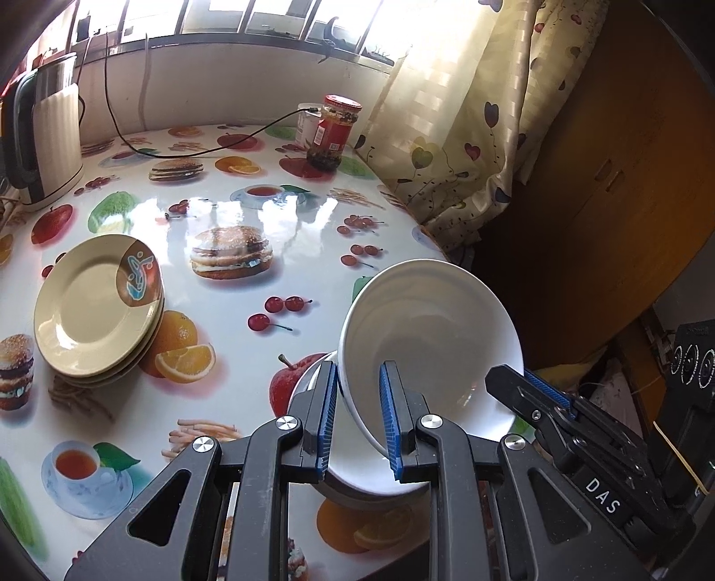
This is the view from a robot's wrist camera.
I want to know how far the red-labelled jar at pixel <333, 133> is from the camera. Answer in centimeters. About 40.4 cm.
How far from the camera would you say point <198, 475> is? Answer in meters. About 0.052 m.
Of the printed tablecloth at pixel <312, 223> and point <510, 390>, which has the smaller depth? Point <510, 390>.
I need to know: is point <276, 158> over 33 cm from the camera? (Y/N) Y.
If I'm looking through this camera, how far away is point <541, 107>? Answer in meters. About 0.556 m.
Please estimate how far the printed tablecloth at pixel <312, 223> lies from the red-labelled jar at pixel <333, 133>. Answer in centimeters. About 18.7 cm.
